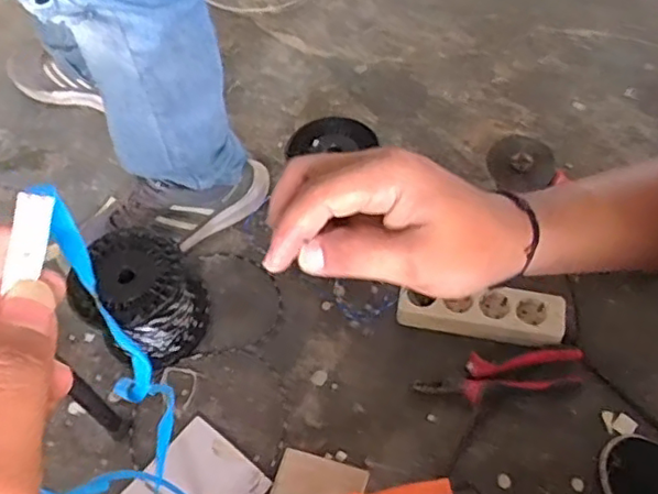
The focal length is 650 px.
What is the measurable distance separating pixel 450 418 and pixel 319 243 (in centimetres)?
49.8

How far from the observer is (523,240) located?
315 millimetres

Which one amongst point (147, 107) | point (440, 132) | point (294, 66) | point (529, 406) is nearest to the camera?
point (147, 107)

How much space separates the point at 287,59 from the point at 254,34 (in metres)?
0.084

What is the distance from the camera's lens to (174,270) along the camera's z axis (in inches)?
29.16

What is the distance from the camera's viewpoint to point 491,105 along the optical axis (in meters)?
1.009

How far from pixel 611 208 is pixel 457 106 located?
2.308 ft

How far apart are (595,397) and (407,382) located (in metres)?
0.219

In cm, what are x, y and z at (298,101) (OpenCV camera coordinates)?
(-4.8, -23.5, 104.1)

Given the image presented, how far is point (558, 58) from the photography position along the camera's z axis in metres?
1.058

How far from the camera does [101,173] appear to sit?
3.180 feet

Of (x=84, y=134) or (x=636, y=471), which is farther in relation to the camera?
(x=84, y=134)

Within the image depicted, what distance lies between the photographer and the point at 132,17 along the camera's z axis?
567 millimetres

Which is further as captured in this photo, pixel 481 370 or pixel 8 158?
pixel 8 158

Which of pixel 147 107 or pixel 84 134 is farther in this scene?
pixel 84 134

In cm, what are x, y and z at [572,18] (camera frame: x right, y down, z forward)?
(44.1, -41.4, 112.7)

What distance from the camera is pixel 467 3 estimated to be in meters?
1.151

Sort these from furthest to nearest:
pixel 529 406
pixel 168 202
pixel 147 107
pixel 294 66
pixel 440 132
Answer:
1. pixel 294 66
2. pixel 440 132
3. pixel 168 202
4. pixel 529 406
5. pixel 147 107

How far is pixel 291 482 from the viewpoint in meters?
0.708

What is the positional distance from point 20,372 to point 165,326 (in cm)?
61.6

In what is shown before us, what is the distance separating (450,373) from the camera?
0.761m

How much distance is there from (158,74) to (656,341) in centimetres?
64.6

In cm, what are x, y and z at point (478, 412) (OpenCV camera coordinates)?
(17.2, 18.9, 74.1)
